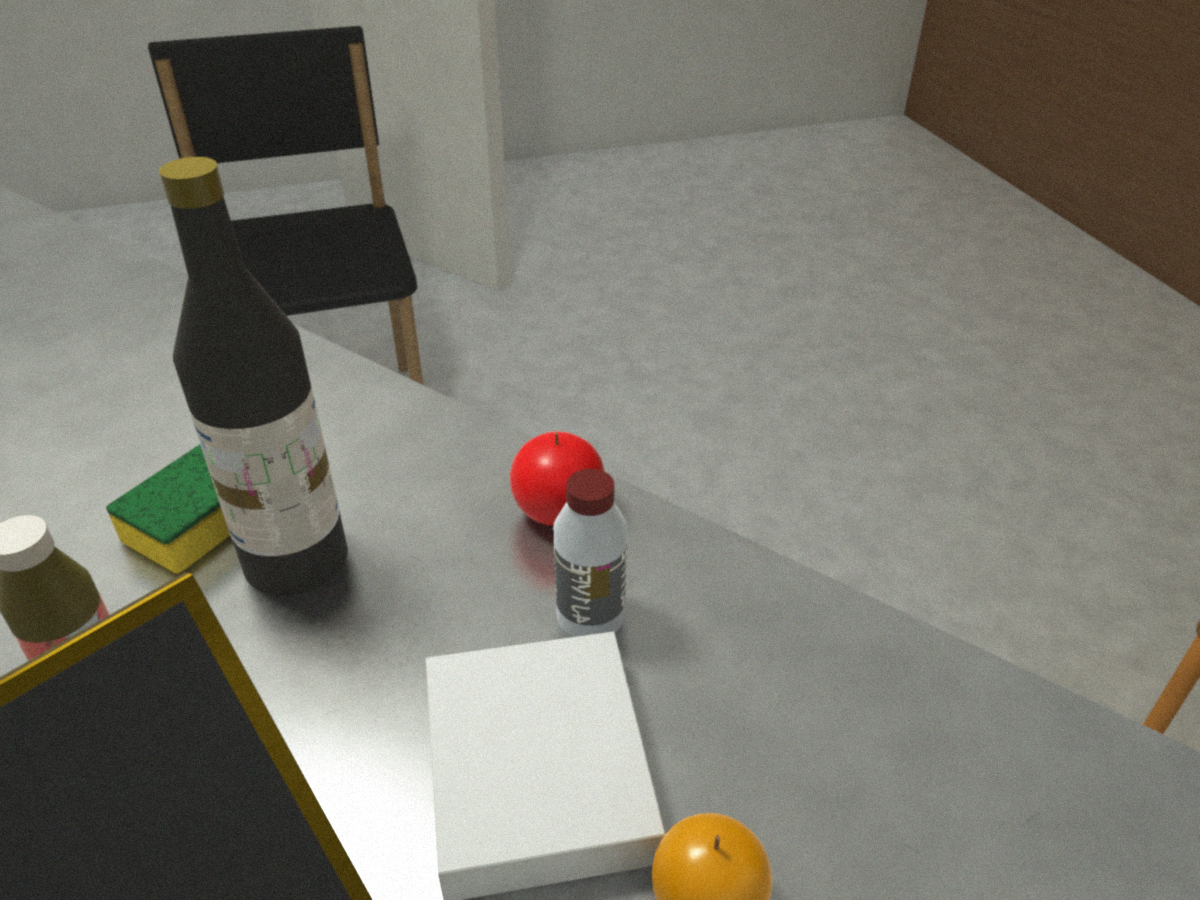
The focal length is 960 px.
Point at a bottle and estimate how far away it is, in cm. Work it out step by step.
Pixel: (590, 556)
Edges: (554, 553), (626, 553)
Span in the image = 626 - 554 = 72 px
Physical span: about 4.6 cm
Depth = focal length * physical span / span in the image = 960 * 4.6 / 72 = 61.3 cm
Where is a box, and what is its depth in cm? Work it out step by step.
Pixel: (537, 767)
Edges: (521, 644), (555, 882)
Span in the image = sqrt((555 - 521)^2 + (882 - 644)^2) = 240 px
Physical span: about 14.4 cm
Depth = focal length * physical span / span in the image = 960 * 14.4 / 240 = 57.6 cm
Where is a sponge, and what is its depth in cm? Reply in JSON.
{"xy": [172, 514], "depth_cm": 69.5}
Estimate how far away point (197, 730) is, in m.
0.426
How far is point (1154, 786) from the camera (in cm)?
56.9
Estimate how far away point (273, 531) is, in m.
0.644
